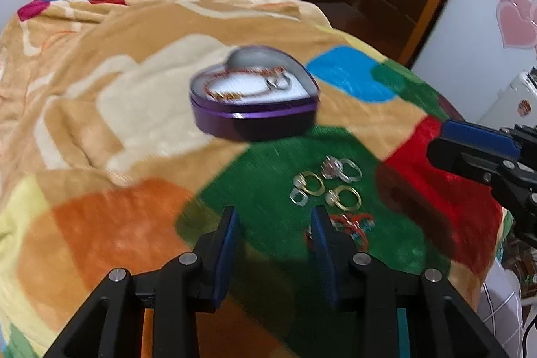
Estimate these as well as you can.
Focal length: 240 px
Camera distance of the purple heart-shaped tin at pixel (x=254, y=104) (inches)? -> 6 inches
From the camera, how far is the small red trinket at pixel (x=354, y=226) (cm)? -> 15 centimeters
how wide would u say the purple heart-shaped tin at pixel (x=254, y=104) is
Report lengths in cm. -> 10 centimeters
